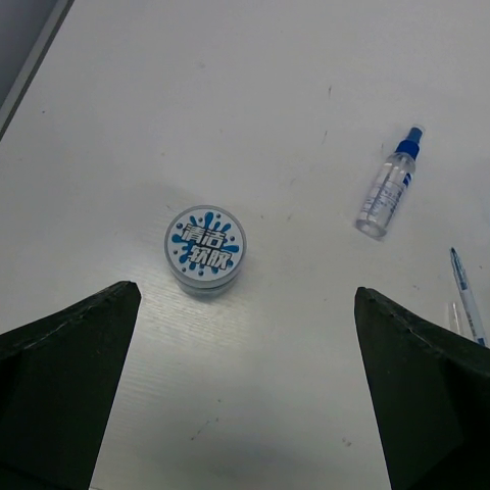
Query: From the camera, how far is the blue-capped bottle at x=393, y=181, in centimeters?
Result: 39.3
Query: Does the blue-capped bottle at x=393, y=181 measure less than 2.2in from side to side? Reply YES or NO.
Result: YES.
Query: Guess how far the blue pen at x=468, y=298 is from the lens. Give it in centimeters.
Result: 39.8
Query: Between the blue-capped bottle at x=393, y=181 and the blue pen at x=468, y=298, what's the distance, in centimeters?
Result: 13.9
